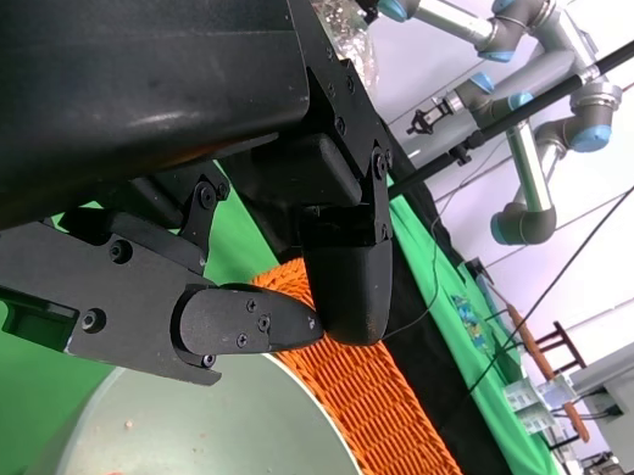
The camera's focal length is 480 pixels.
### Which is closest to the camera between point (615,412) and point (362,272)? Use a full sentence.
Depth-wise, of point (615,412) and point (362,272), the nearer is point (362,272).

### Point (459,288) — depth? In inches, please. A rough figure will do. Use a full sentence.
The distance from the camera to point (459,288) comes out to 45in.

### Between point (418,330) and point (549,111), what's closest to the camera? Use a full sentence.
Between point (418,330) and point (549,111), the lens is nearest to point (418,330).

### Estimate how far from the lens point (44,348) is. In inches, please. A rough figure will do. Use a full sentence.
The distance from the camera to point (44,348) is 10in.

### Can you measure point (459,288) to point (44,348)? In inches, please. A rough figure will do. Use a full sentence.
The distance of point (459,288) from point (44,348) is about 40in.

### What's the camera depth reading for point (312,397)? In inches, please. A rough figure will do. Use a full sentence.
Looking through the camera, point (312,397) is about 11in away.

